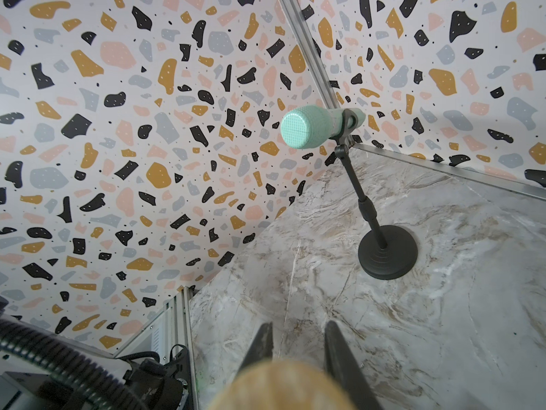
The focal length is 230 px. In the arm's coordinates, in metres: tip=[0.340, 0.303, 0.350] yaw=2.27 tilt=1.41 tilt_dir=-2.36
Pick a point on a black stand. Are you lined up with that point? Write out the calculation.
Black stand: at (388, 246)
Going straight down, the gripper lands: below the image
Error right in the image ≈ 0.044 m
Error up in the image ≈ 0.275 m
Image right, in the arm's axes = (cos(yaw), sin(yaw)) = (cos(2.27), sin(2.27)) = (-0.644, 0.765)
Image up, in the arm's axes = (-sin(yaw), cos(yaw)) = (-0.765, -0.644)
Move = error right * image right + error up * image up = 0.044 * (-0.644, 0.765) + 0.275 * (-0.765, -0.644) = (-0.239, -0.143) m
New position = tip + move = (0.340, 0.303) + (-0.239, -0.143) = (0.101, 0.160) m
Length of the move = sqrt((-0.239)^2 + (-0.143)^2) = 0.279 m
Lined up (within 0.02 m)? 0.279 >= 0.02, so no
